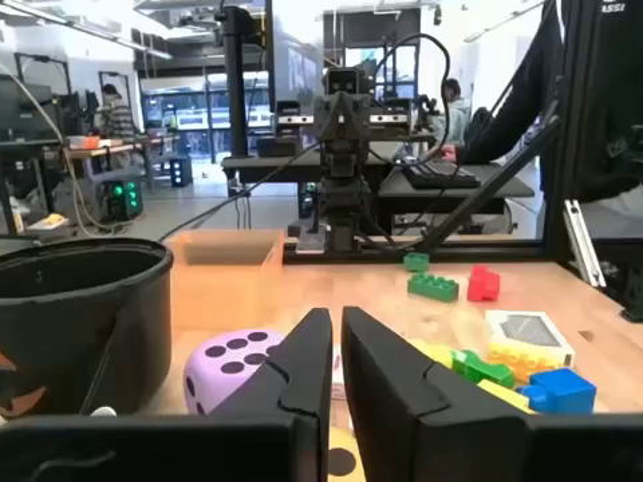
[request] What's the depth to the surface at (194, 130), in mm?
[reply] 5069
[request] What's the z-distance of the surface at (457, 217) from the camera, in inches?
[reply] 30
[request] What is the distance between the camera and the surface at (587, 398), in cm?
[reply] 36
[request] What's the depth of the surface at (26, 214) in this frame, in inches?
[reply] 157
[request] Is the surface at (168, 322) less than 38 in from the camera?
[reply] yes
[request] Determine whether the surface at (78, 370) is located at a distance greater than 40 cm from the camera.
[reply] no
